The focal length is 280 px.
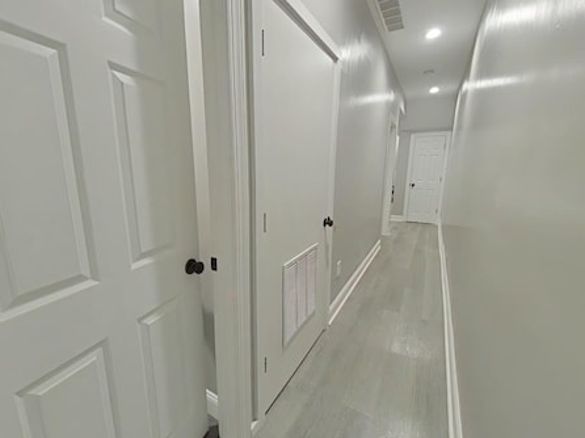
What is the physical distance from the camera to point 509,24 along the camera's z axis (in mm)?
1532

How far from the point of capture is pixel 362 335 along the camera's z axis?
90.1 inches

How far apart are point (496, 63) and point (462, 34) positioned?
232cm

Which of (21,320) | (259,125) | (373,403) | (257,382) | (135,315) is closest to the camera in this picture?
(21,320)

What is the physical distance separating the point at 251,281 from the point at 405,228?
5671 mm

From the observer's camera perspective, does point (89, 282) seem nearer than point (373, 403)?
Yes

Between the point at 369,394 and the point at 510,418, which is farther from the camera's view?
the point at 369,394

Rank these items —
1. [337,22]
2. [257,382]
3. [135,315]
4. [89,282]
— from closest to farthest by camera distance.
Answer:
[89,282]
[135,315]
[257,382]
[337,22]

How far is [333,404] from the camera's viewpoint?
1.61 meters

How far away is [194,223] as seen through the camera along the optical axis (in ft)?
3.69

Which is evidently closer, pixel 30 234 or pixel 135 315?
pixel 30 234

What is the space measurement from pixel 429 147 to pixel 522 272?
6610 mm

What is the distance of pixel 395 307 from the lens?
2778 mm

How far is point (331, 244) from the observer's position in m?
2.25

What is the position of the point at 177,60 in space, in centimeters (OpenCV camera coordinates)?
(-43, -57, 98)

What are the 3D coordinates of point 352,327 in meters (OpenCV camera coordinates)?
(0.48, 0.92, 2.40)

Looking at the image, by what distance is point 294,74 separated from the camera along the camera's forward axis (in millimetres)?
1448

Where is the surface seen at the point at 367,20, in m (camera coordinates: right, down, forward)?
(0.70, -1.92, 2.77)

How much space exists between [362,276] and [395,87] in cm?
324

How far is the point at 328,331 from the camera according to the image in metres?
2.32

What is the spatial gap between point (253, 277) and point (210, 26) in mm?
1014

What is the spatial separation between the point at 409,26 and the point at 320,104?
2.31 metres

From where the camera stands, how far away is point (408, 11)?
2913 mm
